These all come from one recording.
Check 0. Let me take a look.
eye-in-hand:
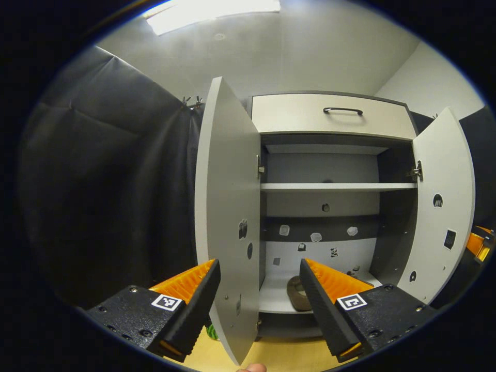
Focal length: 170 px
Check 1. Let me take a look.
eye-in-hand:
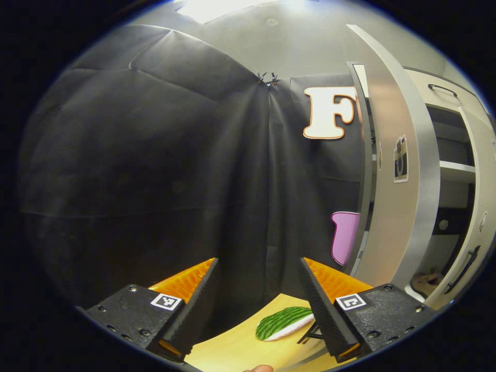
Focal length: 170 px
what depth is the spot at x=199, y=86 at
Roughly 0.464 m.
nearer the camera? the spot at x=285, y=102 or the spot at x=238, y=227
The spot at x=238, y=227 is nearer the lens.
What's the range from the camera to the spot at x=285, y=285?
The spot at x=285, y=285 sits about 0.795 m away.
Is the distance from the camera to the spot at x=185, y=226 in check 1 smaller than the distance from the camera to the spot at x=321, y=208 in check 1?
Yes
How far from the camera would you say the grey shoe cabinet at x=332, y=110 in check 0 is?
Roughly 0.391 m.
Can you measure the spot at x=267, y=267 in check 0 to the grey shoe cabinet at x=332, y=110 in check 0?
Around 0.749 m, point to point.
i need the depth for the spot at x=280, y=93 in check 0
Its depth is about 0.453 m.
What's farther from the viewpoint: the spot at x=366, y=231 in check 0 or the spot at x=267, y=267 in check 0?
The spot at x=267, y=267 in check 0 is further.
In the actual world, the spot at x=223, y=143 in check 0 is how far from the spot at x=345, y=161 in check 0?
0.614 m or so.
